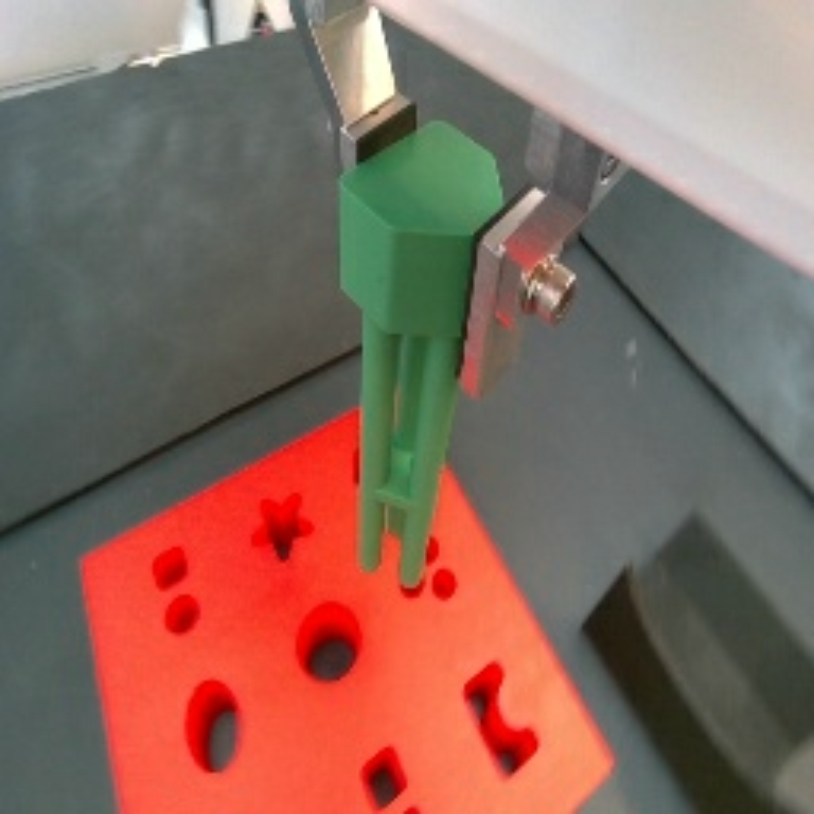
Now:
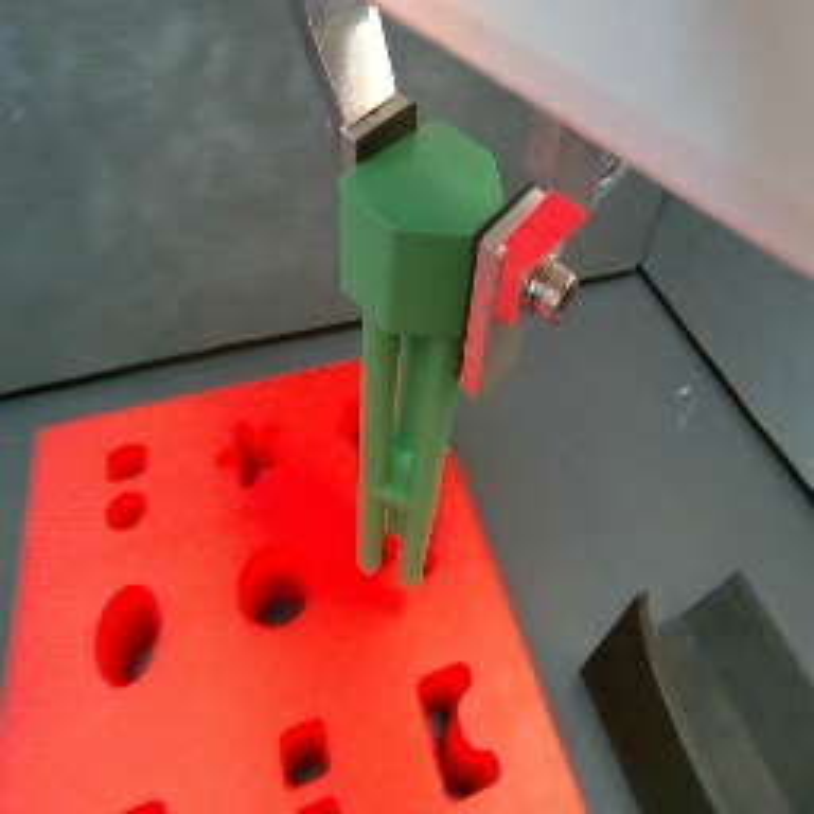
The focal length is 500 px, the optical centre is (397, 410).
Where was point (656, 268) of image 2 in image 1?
[595, 236]
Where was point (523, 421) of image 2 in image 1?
[501, 415]
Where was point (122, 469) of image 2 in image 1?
[167, 575]
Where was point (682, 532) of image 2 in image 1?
[645, 481]
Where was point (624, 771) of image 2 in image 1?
[627, 700]
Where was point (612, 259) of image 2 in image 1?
hidden
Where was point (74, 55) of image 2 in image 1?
[32, 176]
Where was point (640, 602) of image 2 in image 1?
[628, 571]
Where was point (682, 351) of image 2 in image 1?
[625, 310]
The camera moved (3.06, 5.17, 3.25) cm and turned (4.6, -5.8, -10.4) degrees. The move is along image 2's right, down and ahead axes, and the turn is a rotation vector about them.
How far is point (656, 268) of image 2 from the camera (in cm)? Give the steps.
Match in image 1: (595, 236)
Lens distortion: small, but non-square pixels can throw off triangulation
Depth by eye ≈ 49.6 cm
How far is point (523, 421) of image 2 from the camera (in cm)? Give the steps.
Match in image 1: (501, 415)
Lens distortion: small
Without the rotation = (501, 415) rotated by (-4.6, 5.8, 10.4) degrees = (549, 480)
Disparity in y = 480 - 421 = 59 px
Pixels from centre = 480 - 410 = 70 px
Depth = (focal length · move down - pixels from centre · move ahead) / disparity = (500 · 5.17 - 70 · 3.25) / 59 = (2585 - 227.5) / 59 = 2357.5 / 59 = 40.0 cm
